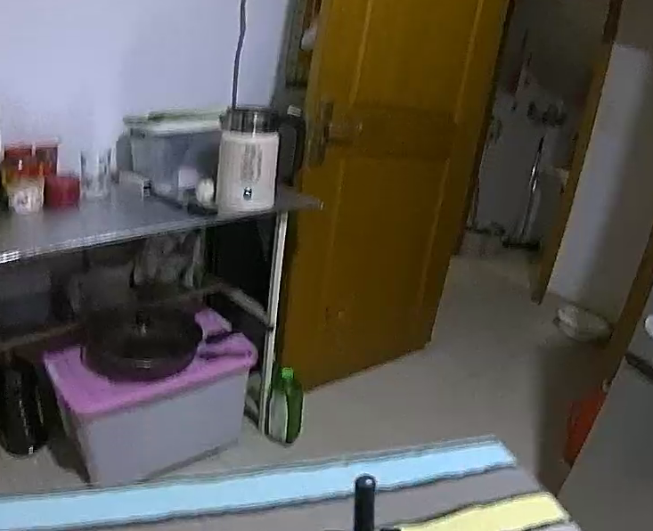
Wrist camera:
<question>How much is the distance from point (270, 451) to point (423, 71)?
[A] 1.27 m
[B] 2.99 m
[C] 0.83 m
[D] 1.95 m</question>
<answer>A</answer>
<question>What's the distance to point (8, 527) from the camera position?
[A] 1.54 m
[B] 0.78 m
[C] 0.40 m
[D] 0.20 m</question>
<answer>C</answer>
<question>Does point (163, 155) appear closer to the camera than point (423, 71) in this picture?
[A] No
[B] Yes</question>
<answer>B</answer>
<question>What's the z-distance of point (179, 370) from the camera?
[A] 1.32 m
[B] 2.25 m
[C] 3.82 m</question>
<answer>A</answer>
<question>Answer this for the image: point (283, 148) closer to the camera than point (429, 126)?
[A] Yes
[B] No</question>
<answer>A</answer>
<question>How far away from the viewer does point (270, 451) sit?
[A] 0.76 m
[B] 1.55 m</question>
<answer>B</answer>
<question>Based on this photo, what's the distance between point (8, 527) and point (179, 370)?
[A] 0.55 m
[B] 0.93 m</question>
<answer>B</answer>
